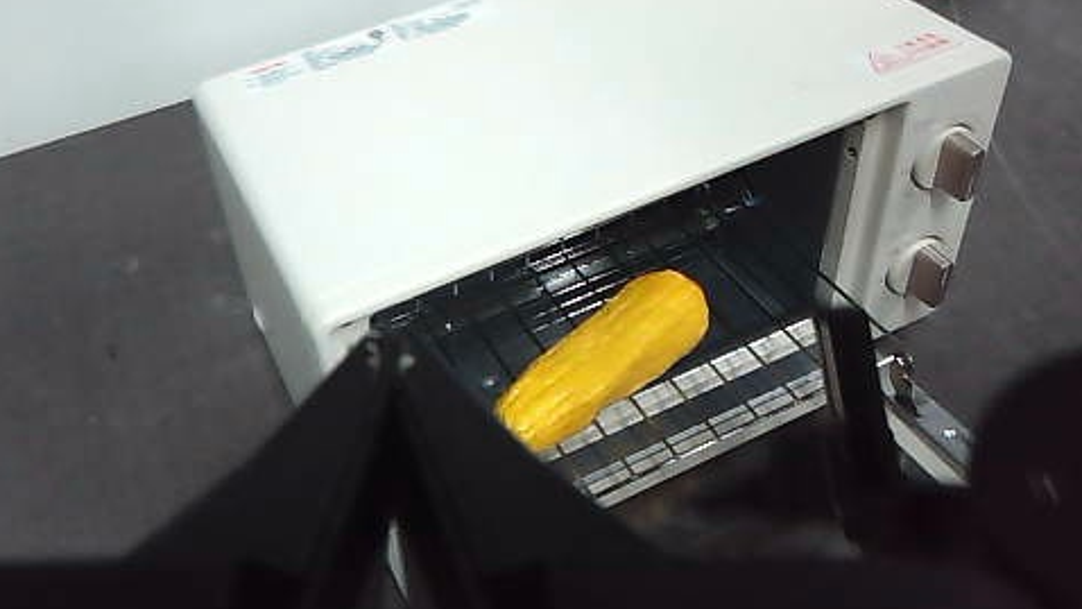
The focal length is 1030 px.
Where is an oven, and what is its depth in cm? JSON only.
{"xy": [555, 96], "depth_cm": 50.1}
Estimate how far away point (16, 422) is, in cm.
65.2
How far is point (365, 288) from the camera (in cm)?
41.7
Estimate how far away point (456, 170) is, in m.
0.467
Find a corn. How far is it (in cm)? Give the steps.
Pixel: (605, 354)
Edge pixels: (578, 326), (632, 393)
Apparent span = √((632 - 578)² + (393 - 326)²) = 86 px
True span ≈ 4.0 cm
Depth = focal length · true span / apparent span = 1030 · 4.0 / 86 = 47.9 cm
